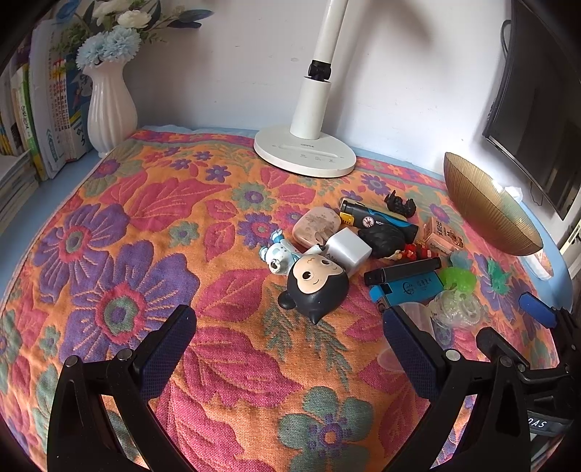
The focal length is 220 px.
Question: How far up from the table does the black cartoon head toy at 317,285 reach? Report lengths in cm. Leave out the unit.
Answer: 3.4

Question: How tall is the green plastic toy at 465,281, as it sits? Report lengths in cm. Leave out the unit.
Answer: 3.4

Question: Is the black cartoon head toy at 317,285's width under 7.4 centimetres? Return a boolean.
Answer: True

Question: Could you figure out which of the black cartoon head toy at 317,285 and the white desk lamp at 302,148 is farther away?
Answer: white desk lamp

